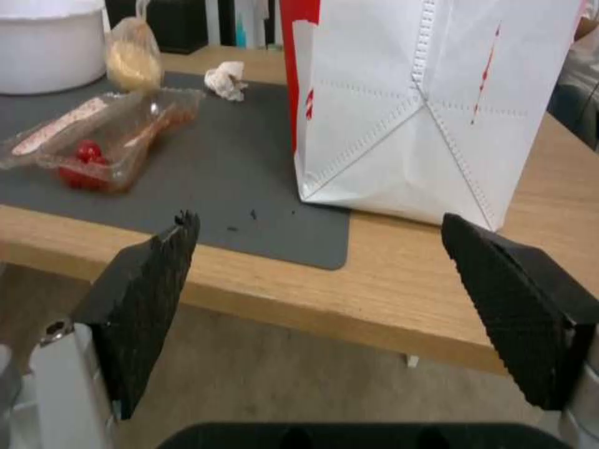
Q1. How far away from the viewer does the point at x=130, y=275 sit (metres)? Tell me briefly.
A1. Looking through the camera, the point at x=130, y=275 is about 0.084 m away.

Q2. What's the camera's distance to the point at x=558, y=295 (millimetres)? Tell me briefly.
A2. The range from the camera to the point at x=558, y=295 is 76 mm.

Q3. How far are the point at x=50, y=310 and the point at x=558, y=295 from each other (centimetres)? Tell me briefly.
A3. The distance of the point at x=50, y=310 from the point at x=558, y=295 is about 157.4 cm.

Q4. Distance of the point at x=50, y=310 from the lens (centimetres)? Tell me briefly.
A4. The distance between the lens and the point at x=50, y=310 is 120.8 cm.

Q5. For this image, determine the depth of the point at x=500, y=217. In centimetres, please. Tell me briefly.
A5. Seen from the camera, the point at x=500, y=217 lies at a depth of 29.8 cm.

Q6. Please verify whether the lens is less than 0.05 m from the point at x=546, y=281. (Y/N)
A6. N

